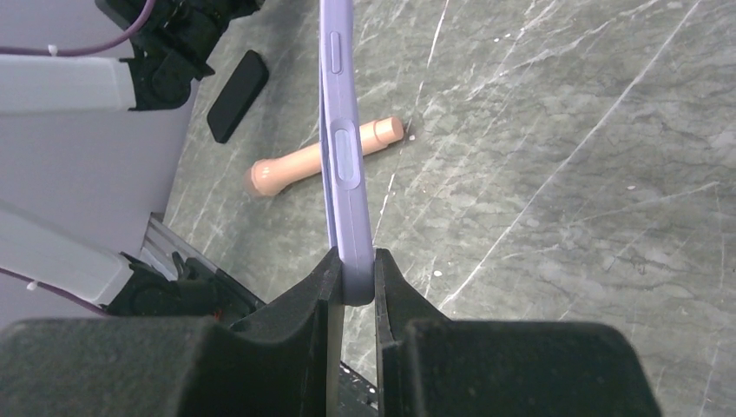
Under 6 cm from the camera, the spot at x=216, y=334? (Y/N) Y
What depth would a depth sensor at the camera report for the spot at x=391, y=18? The spot at x=391, y=18 sits about 43.7 cm away.
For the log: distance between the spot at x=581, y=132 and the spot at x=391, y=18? Just about 25.7 cm.
